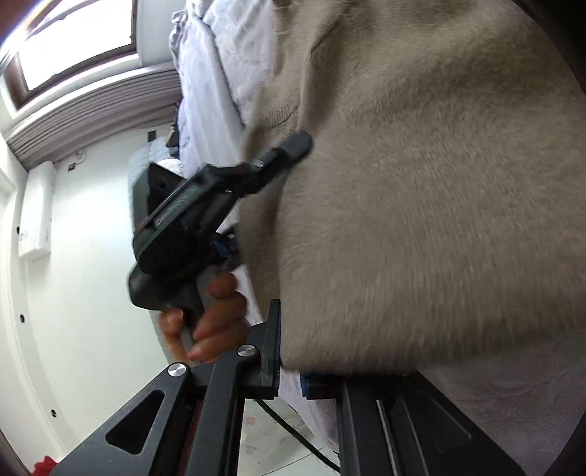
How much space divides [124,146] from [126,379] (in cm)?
182.0

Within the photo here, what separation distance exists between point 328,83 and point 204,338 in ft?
0.64

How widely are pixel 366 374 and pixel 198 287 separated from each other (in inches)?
5.56

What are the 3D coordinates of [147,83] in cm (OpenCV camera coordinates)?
(-108.0, -128.6, 111.7)

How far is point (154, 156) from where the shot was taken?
4.211ft

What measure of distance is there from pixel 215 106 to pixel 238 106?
96 mm

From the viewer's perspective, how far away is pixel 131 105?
1226 mm

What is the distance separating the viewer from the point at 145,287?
14.3 cm

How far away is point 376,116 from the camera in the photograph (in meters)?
0.09

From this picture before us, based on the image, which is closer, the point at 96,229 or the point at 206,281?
the point at 206,281

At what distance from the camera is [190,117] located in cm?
61.8

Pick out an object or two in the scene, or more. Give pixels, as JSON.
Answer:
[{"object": "cable", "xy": [293, 432]}, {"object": "white wall", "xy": [80, 293]}, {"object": "sweater", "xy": [421, 201]}]

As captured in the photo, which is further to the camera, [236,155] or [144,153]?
[144,153]

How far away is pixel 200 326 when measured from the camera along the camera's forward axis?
0.501 feet

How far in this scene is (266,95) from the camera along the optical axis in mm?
186

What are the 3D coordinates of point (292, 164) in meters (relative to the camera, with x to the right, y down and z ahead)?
(0.004, -0.058, 0.146)

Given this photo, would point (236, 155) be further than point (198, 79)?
No

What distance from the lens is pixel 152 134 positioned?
1.55m
